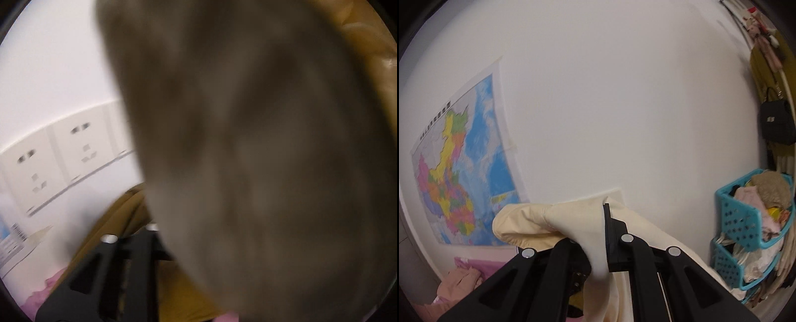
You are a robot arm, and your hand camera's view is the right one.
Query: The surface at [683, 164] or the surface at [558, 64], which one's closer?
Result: surface at [558, 64]
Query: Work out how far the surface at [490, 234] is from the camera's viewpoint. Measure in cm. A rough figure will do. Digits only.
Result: 45
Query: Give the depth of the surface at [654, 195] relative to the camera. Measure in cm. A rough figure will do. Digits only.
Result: 42
